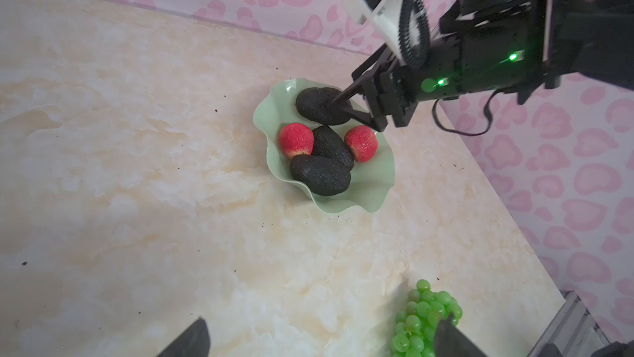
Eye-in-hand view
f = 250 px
**Would you disagree or agree with calling it a mistake to say the red fruit located at (362,141) is left of the gripper from the camera's view? Format: JSON**
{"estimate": "agree"}

**If the image gets a direction arrow showing which way the red fruit located at (362,141) must move to reach the gripper, does it point right or left? Format: JSON**
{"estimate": "left"}

